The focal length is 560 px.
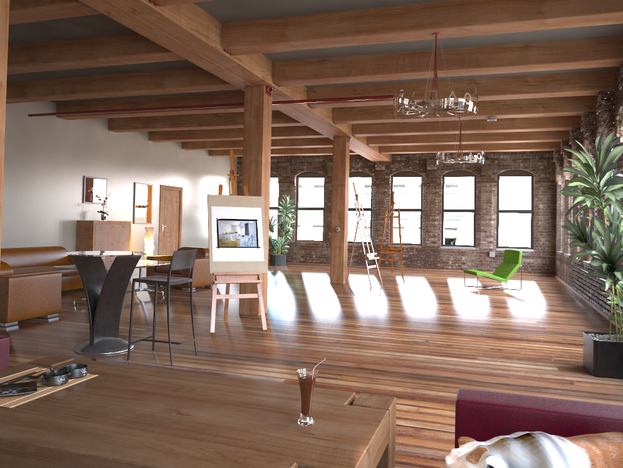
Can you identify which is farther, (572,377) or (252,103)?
(252,103)

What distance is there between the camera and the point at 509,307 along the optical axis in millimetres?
8771

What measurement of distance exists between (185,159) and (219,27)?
9070 millimetres

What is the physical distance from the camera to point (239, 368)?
4.77 meters

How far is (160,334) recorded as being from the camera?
20.0 ft

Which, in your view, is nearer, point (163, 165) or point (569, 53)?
point (569, 53)

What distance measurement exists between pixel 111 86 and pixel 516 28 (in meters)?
5.71

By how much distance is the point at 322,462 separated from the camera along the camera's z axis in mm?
1646

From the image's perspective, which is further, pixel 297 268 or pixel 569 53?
pixel 297 268

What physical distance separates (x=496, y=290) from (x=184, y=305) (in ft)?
20.4

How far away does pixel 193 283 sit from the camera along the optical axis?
10.0 metres

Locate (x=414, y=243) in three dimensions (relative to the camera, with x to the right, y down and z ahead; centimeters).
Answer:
(298, 26, 1610)

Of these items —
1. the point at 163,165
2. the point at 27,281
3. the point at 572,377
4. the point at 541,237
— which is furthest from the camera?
the point at 541,237

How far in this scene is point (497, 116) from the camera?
30.6 ft

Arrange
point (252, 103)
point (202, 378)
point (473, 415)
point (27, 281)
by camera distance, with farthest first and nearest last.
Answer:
point (252, 103), point (27, 281), point (202, 378), point (473, 415)

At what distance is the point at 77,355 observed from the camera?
509 centimetres

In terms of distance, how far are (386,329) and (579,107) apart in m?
5.11

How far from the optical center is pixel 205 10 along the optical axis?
555 centimetres

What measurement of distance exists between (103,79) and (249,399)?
7235 mm

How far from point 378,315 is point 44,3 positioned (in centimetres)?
542

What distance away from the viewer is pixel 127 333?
6113mm

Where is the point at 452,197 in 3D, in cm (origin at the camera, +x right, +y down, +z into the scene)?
(401, -103, 1576)

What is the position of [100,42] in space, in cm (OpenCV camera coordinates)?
(-248, -225, 641)
